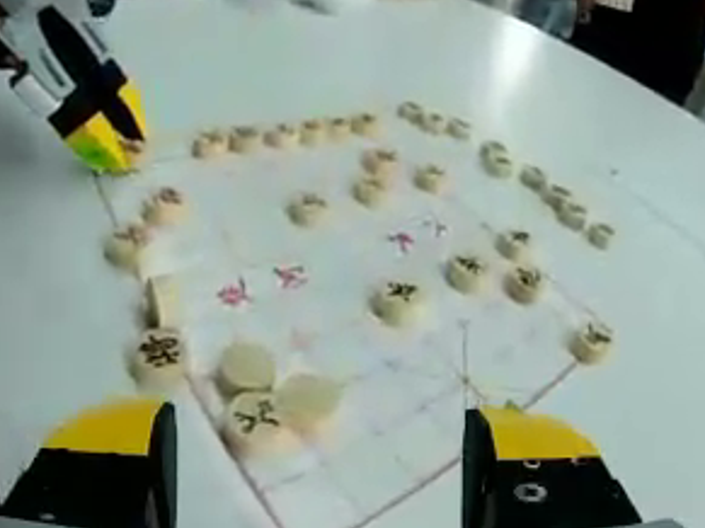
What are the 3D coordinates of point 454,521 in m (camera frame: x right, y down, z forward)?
(0.045, 0.114, 0.201)

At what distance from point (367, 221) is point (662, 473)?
0.254m

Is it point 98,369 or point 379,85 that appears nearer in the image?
point 98,369

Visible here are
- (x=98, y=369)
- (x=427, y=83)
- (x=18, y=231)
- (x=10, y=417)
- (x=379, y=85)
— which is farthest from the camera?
(x=427, y=83)

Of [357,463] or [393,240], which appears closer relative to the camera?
[357,463]

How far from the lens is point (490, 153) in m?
0.457

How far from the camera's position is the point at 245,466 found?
20.1cm

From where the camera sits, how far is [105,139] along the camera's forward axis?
29.7 centimetres

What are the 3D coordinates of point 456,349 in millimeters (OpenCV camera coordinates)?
(58, 49, 279)

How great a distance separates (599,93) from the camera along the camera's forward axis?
2.559 feet

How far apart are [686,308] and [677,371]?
84mm

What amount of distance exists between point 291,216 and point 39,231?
16.3cm

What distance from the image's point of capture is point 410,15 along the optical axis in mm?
878

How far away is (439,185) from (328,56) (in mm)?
292

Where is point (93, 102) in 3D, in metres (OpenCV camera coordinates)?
(-0.168, -0.099, 0.289)

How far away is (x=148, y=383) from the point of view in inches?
8.52

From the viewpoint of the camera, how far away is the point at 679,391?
11.12 inches

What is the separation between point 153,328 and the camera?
0.792 ft

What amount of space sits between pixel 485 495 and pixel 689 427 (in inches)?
10.31

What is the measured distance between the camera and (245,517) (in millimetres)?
184

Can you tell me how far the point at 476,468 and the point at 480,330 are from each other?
204mm

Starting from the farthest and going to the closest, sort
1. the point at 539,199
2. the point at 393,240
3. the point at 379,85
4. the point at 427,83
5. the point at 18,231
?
1. the point at 427,83
2. the point at 379,85
3. the point at 539,199
4. the point at 393,240
5. the point at 18,231

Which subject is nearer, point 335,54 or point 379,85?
point 379,85
